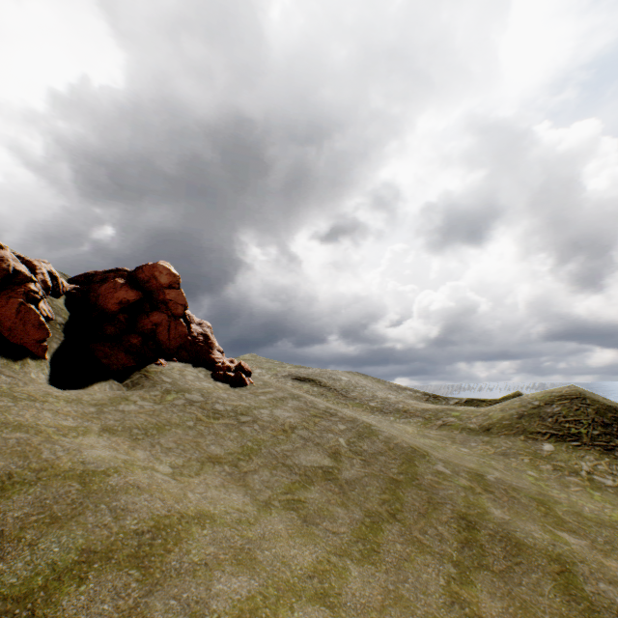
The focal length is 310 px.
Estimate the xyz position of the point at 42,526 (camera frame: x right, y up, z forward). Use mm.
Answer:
(-6077, -4974, 7059)

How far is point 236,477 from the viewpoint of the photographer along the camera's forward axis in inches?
500

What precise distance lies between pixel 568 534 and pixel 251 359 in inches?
2721

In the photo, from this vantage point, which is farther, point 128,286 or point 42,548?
point 128,286

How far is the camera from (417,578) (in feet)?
32.3

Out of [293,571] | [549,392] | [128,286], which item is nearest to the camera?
[293,571]

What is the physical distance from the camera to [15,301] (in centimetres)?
1553

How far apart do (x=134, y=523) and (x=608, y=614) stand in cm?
1464

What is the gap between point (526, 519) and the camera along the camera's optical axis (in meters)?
14.4

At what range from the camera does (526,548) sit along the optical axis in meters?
12.0

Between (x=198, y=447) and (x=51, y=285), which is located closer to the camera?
(x=198, y=447)

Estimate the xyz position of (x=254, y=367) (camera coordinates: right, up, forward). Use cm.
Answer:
(-942, -1009, 5334)

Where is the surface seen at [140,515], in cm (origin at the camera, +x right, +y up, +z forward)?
(-449, -549, 823)

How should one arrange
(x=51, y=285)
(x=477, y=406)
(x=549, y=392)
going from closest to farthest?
(x=51, y=285) → (x=549, y=392) → (x=477, y=406)

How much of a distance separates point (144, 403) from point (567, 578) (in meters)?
19.3

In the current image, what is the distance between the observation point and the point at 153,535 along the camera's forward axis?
7.77 m

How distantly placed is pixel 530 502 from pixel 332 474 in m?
10.7

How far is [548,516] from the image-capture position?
15.2 meters

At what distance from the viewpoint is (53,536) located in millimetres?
6910

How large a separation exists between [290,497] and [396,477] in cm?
609

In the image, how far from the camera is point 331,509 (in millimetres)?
12352

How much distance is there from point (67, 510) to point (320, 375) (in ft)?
143

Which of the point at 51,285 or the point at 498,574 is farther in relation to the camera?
the point at 51,285
